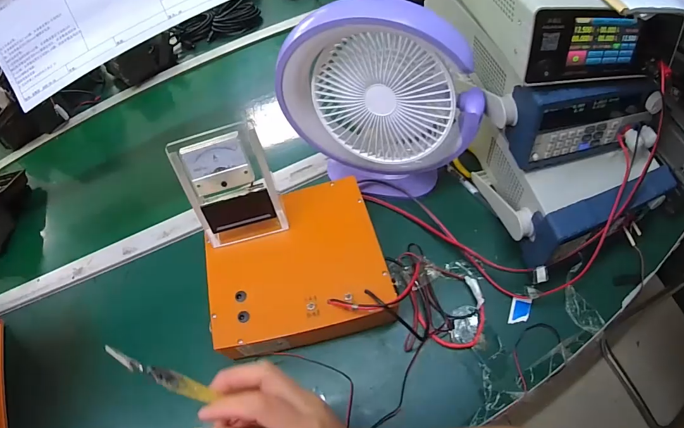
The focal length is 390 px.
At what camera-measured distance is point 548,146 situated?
378mm

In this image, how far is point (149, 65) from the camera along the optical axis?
2.473ft

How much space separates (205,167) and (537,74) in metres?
0.338

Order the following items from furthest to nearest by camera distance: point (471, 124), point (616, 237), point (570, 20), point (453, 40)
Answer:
point (616, 237)
point (471, 124)
point (453, 40)
point (570, 20)

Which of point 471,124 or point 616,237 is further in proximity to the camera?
point 616,237

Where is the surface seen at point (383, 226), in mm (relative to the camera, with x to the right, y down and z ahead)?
(54, 17, 509)

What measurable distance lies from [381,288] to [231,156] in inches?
8.15

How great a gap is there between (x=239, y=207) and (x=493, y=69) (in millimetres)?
338

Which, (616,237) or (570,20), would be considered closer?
(570,20)

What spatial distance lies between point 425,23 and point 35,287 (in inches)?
27.06

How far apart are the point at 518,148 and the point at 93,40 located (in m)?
0.459

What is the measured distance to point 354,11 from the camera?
340mm

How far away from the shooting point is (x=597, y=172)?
387mm

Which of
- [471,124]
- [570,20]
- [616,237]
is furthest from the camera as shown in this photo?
[616,237]

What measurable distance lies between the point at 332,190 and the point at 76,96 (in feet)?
2.329

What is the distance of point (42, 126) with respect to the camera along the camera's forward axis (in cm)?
70.5

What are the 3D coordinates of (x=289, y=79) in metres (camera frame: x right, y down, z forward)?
(-0.057, -0.151, 0.417)

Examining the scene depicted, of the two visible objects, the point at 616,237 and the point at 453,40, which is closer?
the point at 453,40

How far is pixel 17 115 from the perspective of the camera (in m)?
0.649

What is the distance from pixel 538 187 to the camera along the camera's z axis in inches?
15.59

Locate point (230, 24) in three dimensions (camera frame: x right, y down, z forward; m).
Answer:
(-0.263, -0.456, 0.827)

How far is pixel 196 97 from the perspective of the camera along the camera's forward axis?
866 mm

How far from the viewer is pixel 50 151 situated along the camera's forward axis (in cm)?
71.2
